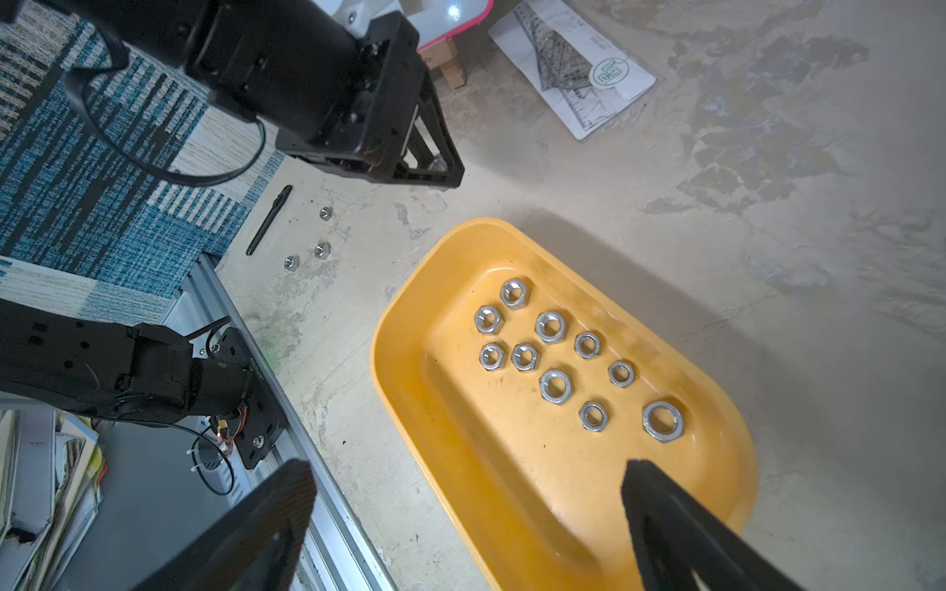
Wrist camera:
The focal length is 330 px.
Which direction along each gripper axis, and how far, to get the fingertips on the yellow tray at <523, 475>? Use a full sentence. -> It's 4.3 cm right, 14.8 cm down and 11.2 cm forward in the gripper's frame.
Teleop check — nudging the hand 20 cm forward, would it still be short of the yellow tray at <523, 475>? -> No.
